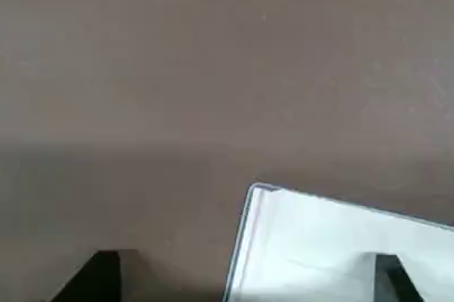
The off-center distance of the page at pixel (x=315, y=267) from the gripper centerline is 2.3 cm right.
